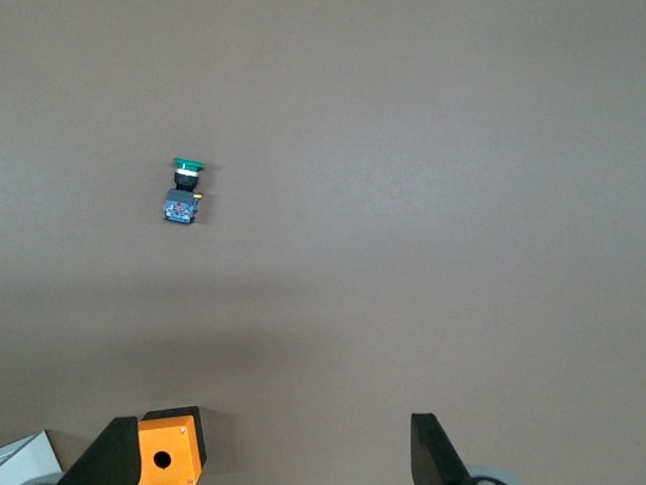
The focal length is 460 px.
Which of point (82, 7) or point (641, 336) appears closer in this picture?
point (82, 7)

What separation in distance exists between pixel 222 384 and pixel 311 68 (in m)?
0.427

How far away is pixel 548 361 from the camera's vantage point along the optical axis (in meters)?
0.619

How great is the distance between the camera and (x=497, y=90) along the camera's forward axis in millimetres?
601

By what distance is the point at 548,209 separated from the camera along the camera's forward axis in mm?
610

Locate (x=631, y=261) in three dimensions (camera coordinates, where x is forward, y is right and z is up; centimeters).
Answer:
(61.5, 40.4, -2.5)

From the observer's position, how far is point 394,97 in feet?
1.961

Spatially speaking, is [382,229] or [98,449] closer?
[98,449]

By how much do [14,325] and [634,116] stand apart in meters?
0.855

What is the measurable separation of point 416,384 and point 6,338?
0.551m

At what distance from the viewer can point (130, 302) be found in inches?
23.59

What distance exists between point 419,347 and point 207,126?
15.76 inches

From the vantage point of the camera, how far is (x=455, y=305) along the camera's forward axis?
61.2cm

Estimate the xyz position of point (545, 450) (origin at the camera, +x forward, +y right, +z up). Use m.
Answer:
(0.624, 0.300, -0.282)

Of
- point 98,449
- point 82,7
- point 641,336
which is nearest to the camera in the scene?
point 98,449

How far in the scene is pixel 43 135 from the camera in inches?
23.06

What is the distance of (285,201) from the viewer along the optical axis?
1.968ft

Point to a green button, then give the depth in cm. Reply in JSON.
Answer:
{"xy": [182, 192], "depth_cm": 56.5}
